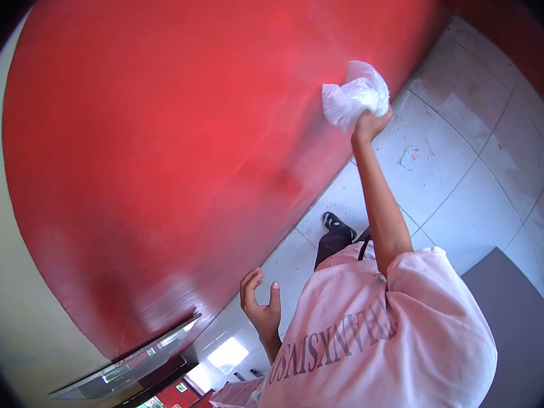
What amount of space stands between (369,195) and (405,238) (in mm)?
106

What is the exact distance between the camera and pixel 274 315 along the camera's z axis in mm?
347

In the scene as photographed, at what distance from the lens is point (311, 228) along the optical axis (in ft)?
4.603

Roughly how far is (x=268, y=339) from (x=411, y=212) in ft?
3.543

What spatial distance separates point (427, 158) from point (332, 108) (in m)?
0.940

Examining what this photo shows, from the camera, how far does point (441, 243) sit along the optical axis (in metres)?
0.964

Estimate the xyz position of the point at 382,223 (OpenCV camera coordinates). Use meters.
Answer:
(0.196, 0.033, 0.335)

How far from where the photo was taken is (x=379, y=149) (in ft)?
3.507

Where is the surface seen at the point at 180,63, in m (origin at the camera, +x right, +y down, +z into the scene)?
(-0.171, -0.263, 0.298)

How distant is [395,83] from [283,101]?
830mm

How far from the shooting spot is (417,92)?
858 mm

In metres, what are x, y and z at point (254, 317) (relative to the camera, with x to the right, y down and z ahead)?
(-0.034, 0.209, 0.346)

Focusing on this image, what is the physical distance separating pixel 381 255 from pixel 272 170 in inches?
12.74

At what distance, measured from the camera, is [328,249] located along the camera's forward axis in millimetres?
746

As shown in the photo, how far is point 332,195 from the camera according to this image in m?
1.268

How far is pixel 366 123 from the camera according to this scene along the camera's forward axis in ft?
1.232

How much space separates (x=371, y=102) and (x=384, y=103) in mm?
39

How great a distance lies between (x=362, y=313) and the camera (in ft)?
0.771
